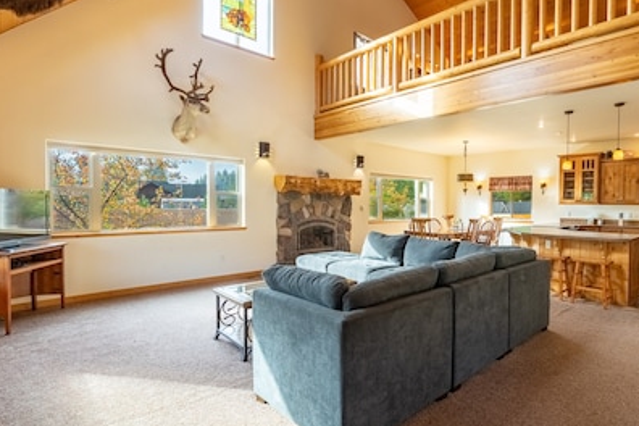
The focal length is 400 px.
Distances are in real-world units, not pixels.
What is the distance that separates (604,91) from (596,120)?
1.69 meters

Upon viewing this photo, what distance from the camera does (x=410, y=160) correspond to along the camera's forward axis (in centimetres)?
871

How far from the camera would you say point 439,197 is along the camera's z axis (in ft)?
30.9

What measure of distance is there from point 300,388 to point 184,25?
5.19 m

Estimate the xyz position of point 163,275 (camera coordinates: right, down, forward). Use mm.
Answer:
(-1931, 806, 5675)

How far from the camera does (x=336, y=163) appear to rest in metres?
7.32

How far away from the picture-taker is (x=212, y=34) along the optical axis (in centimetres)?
604

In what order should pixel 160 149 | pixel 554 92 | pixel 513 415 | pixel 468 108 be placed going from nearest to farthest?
1. pixel 513 415
2. pixel 554 92
3. pixel 468 108
4. pixel 160 149

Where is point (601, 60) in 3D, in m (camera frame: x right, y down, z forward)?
(2.54, -1.38, 3.18)

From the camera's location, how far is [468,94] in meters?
4.34

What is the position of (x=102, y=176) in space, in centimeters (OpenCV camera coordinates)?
(-250, -44, 536)

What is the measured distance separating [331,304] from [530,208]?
23.8 ft

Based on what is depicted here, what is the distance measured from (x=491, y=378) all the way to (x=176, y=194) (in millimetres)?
4703

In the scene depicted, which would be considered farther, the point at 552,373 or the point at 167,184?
the point at 167,184

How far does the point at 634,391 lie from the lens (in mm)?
2191

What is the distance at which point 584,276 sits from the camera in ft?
14.2

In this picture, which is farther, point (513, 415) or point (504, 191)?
point (504, 191)

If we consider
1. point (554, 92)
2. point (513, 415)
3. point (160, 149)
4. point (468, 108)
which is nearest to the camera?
point (513, 415)

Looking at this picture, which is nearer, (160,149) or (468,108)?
(468,108)

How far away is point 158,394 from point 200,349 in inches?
28.8

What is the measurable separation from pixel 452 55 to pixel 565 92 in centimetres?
145

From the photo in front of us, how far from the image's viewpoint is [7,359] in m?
3.48

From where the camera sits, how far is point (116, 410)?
2573mm
